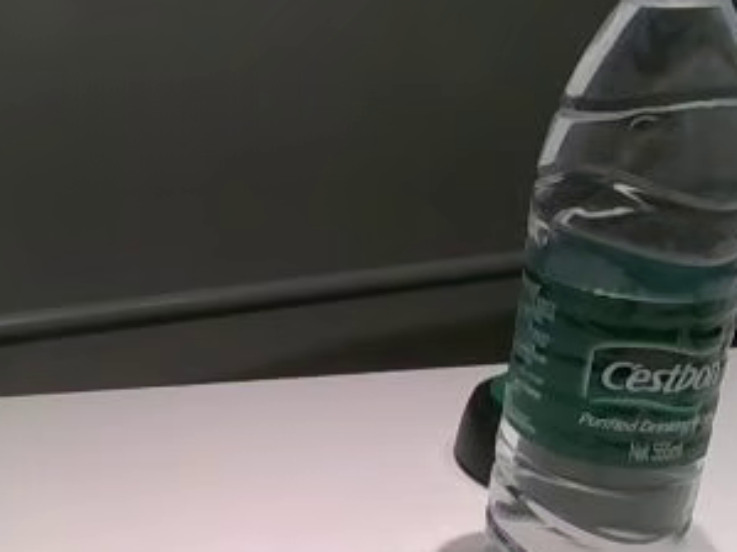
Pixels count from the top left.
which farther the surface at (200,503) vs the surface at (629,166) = the surface at (200,503)
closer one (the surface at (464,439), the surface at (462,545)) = the surface at (462,545)
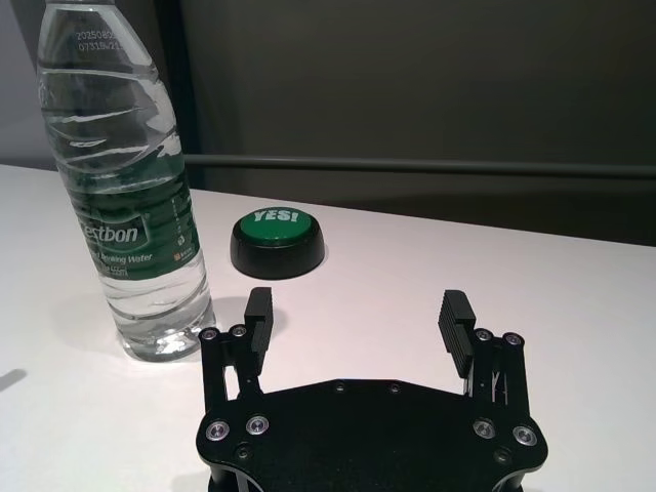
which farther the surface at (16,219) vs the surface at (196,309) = the surface at (16,219)
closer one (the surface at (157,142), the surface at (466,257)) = the surface at (157,142)
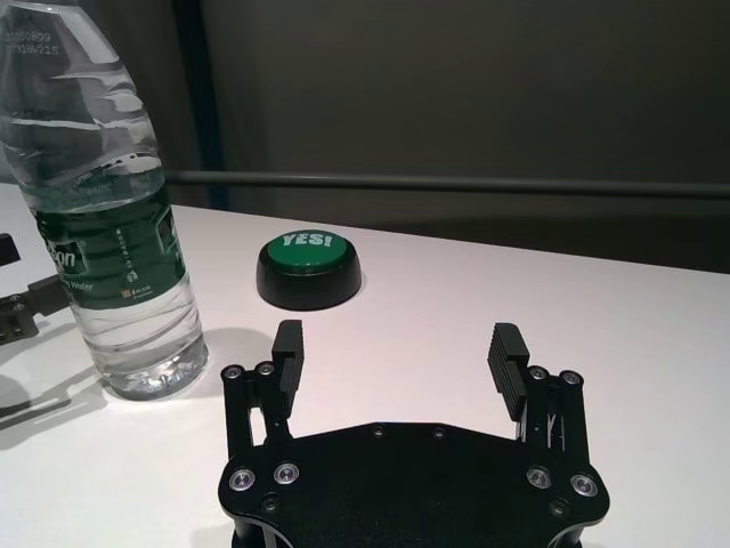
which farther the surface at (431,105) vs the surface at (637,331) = the surface at (431,105)
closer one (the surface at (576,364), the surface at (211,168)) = the surface at (576,364)
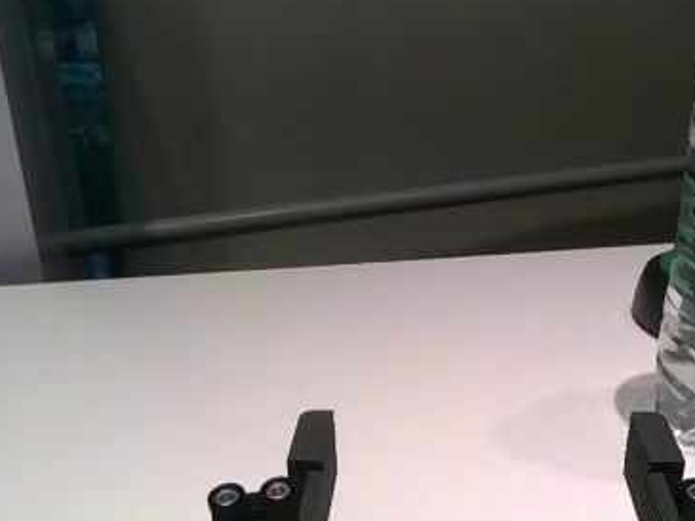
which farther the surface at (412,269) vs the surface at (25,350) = the surface at (412,269)
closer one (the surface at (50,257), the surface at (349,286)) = the surface at (349,286)
